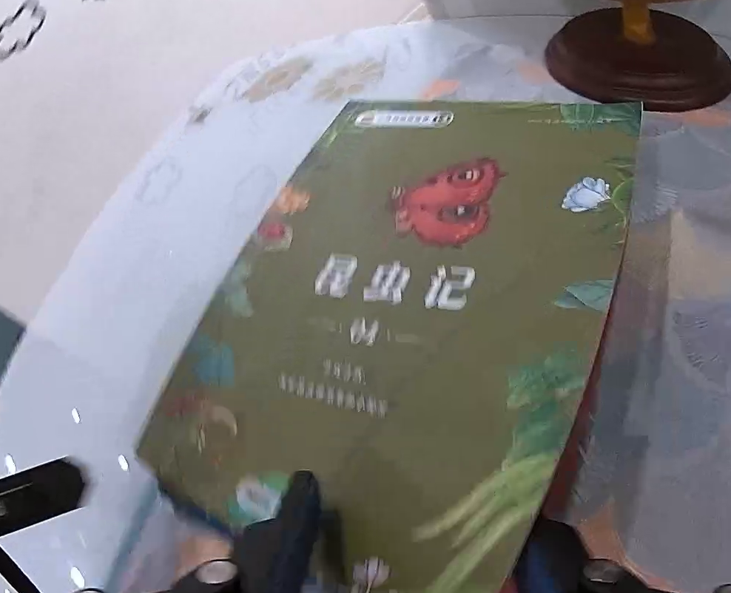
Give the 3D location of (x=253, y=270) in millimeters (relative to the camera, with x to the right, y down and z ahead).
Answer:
(-49, -12, 197)

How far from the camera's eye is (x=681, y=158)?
0.18 metres

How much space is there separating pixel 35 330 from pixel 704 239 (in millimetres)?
540

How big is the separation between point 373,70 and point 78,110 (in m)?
1.09

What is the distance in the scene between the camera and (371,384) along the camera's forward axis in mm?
142

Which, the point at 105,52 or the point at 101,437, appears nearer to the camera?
the point at 101,437

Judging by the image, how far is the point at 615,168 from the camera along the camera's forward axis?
0.498 feet

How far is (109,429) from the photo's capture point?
0.787 ft

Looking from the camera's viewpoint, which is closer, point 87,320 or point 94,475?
point 94,475

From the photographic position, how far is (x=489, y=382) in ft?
0.41

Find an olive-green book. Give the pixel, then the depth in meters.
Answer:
(422, 302), 0.152 meters

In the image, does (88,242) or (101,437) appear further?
(88,242)

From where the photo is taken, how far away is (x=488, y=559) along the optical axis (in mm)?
93

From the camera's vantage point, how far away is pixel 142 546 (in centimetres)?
17.9

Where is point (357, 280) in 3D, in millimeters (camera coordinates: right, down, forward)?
(-3, -6, 169)

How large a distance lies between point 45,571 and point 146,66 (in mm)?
1372

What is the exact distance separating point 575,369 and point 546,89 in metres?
0.22

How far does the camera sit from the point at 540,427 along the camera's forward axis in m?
0.11
